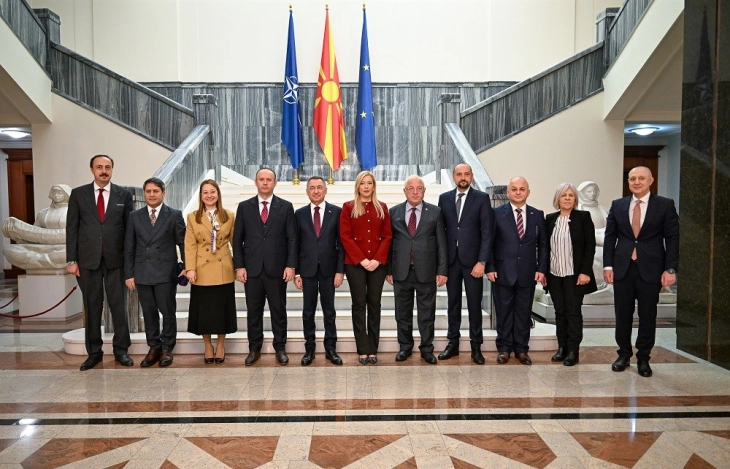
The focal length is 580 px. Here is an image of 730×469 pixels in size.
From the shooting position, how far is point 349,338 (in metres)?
5.03

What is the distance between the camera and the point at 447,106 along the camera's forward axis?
7.94 m

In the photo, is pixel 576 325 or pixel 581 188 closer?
pixel 576 325

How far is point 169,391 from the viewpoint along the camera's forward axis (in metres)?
3.98

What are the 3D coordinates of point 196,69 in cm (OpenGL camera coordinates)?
(-284, 278, -975)

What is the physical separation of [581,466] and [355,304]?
2.20 meters

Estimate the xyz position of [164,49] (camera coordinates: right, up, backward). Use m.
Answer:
(-3.37, 3.11, -9.72)

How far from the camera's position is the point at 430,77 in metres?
9.85

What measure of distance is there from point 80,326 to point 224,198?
2.30 m

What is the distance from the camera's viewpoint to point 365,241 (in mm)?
4516

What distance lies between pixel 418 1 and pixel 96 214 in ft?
23.2

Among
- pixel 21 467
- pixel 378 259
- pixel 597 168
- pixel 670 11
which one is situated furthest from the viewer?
pixel 597 168

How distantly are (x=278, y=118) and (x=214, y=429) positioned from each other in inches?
284

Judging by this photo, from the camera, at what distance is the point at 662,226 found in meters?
4.31

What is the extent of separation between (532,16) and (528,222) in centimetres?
646

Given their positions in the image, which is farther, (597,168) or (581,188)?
(597,168)

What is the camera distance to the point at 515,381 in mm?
4168

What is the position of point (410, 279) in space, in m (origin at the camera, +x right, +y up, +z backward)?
(0.36, -0.36, -4.64)

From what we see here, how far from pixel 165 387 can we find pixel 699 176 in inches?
179

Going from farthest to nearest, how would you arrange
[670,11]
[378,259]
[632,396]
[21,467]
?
[670,11] > [378,259] > [632,396] > [21,467]

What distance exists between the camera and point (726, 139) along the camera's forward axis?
14.9 ft

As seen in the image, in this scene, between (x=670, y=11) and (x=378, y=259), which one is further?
(x=670, y=11)

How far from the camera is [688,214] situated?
195 inches
